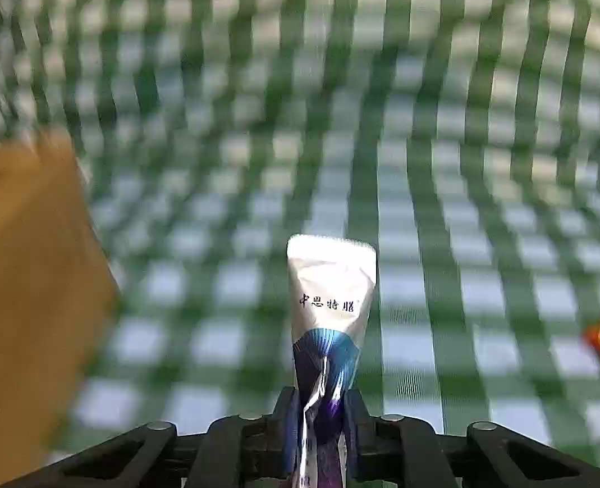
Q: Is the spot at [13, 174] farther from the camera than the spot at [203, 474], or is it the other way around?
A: the spot at [13, 174]
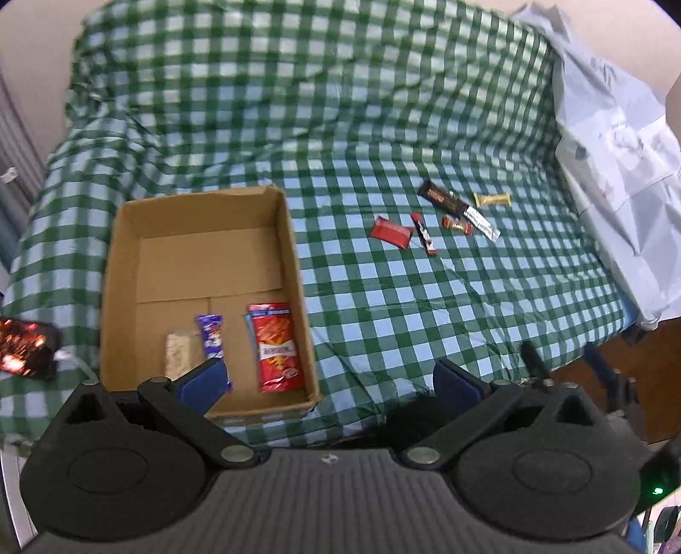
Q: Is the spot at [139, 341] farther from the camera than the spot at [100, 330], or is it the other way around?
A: the spot at [139, 341]
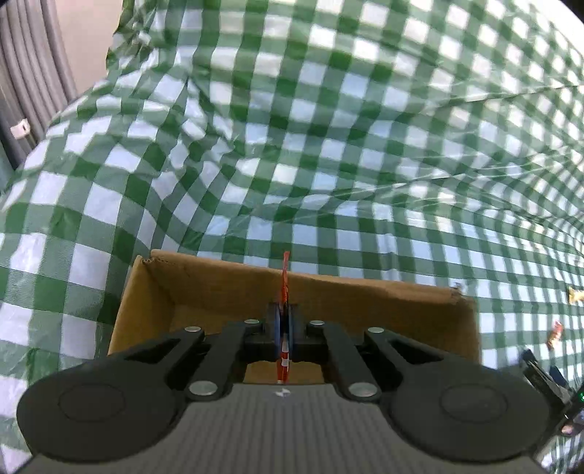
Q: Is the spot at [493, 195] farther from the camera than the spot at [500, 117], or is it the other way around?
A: the spot at [493, 195]
